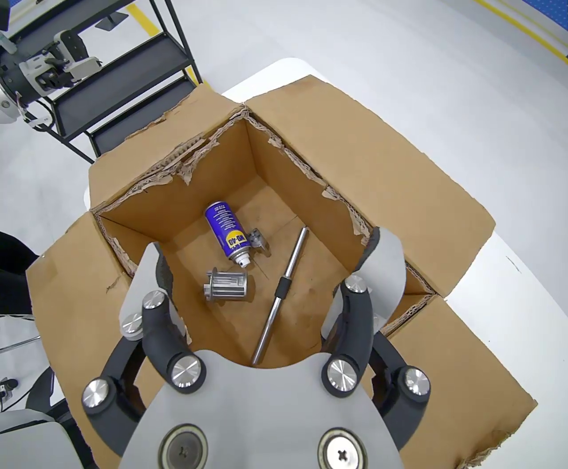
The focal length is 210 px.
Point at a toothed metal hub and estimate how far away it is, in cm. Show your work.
Pixel: (227, 286)
Edge pixels: (226, 272), (226, 299)
Apparent span = 299 − 272 = 27 px
True span ≈ 4.1 cm
Distance from the camera = focal length × true span / apparent span = 210 × 4.1 / 27 = 31.9 cm
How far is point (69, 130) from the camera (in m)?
0.99
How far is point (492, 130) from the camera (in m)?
1.11
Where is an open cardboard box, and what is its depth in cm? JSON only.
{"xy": [386, 146], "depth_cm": 23.9}
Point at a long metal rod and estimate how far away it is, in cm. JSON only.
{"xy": [284, 284], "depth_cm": 33.9}
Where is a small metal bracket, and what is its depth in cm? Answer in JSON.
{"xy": [258, 241], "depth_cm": 36.3}
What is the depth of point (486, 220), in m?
0.21
